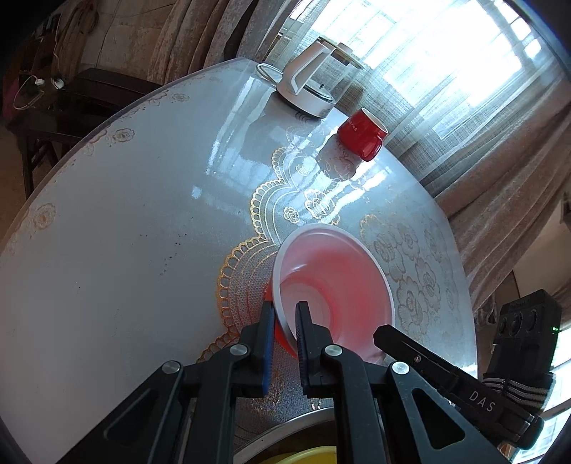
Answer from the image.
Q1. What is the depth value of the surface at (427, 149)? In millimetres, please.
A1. 808

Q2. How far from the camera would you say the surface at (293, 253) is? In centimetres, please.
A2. 16.2

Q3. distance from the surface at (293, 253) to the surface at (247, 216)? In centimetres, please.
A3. 7.0

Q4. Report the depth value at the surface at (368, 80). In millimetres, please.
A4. 661

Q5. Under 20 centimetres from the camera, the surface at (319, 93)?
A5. no

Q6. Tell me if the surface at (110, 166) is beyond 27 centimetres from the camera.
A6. no

